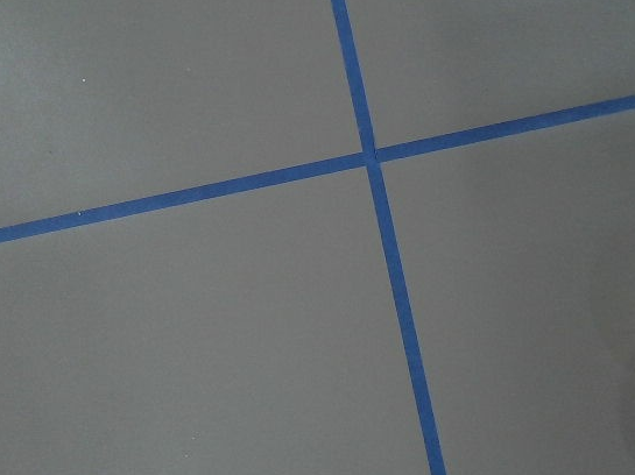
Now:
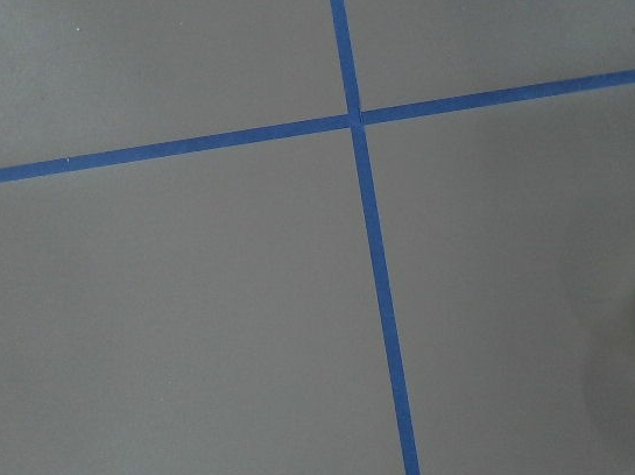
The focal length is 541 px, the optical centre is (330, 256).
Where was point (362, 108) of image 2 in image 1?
[377, 146]
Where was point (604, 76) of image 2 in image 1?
[623, 99]
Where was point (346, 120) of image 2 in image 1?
[361, 158]
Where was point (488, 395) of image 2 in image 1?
[524, 434]
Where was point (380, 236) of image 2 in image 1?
[403, 276]
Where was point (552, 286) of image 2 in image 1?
[583, 318]
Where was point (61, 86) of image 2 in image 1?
[69, 139]
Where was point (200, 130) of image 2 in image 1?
[214, 177]
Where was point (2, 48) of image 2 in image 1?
[8, 103]
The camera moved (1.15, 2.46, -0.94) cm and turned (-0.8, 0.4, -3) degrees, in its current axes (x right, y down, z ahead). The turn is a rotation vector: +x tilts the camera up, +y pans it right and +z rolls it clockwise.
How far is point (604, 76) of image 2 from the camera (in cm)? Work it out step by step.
Same point in image 1: (623, 99)
Lens distortion: small
With the camera's turn undone = (623, 99) rotated by (0.8, -0.4, 3) degrees = (627, 107)
Parallax in y = 107 - 76 = 31 px
Pixels from centre = 107 - 256 = -149 px
Depth = (focal length * move down - pixels from centre * move ahead) / parallax = (541 * 2.46 - (-149) * (-0.94)) / 31 = (1330.86 - 140.06) / 31 = 1190.8 / 31 = 38.4 cm
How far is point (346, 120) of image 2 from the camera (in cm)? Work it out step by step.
Same point in image 1: (361, 158)
Lens distortion: small
With the camera's turn undone = (361, 158) rotated by (0.8, -0.4, 3) degrees = (363, 152)
Parallax in y = 152 - 120 = 32 px
Pixels from centre = 152 - 256 = -104 px
Depth = (focal length * move down - pixels from centre * move ahead) / parallax = (541 * 2.46 - (-104) * (-0.94)) / 32 = (1330.86 - 97.76) / 32 = 1233.1 / 32 = 38.5 cm
